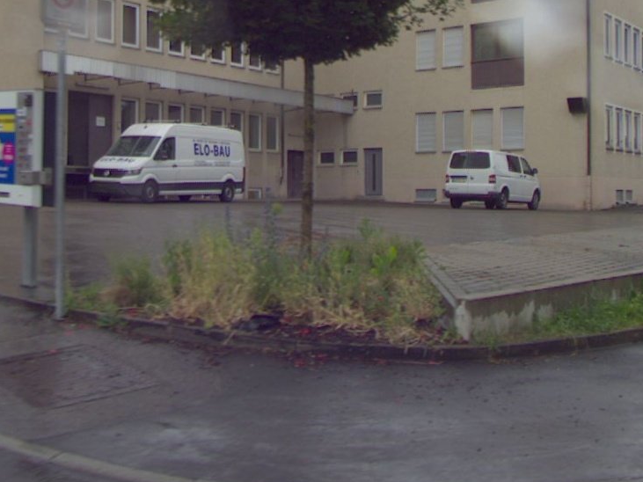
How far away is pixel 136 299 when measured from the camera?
7479mm

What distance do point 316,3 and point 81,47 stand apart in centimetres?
2301

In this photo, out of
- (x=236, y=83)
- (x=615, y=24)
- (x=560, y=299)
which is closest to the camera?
(x=560, y=299)

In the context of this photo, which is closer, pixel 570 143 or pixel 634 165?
pixel 570 143

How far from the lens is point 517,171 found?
31518mm

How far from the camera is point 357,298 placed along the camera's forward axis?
304 inches

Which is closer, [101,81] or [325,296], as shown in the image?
[325,296]

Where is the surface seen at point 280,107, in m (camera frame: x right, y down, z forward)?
(-1.86, -5.70, 38.68)

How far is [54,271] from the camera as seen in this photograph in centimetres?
875

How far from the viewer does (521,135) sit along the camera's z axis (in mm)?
35937

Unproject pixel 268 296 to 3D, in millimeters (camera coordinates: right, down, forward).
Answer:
(-459, 451, 7386)

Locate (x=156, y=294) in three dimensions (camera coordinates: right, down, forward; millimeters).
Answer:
(-1440, 448, 7505)

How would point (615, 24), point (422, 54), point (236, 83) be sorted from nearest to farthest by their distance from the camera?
point (236, 83)
point (615, 24)
point (422, 54)

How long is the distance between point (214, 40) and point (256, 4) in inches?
20.6

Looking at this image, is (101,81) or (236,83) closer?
(101,81)

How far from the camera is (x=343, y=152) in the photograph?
133ft

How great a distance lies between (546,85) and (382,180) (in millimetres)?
8047

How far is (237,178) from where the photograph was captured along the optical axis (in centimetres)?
3042

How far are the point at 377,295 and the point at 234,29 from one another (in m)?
2.85

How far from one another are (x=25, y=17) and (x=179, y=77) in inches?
262

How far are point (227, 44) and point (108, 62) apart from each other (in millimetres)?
19502

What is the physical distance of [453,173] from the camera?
31073 mm

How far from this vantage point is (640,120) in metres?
37.9
